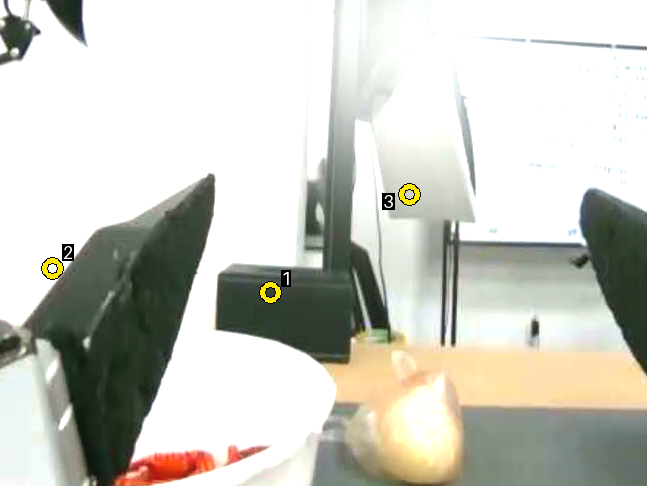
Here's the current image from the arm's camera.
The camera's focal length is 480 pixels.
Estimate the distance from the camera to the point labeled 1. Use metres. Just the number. 0.73
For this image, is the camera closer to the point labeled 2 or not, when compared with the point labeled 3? Yes.
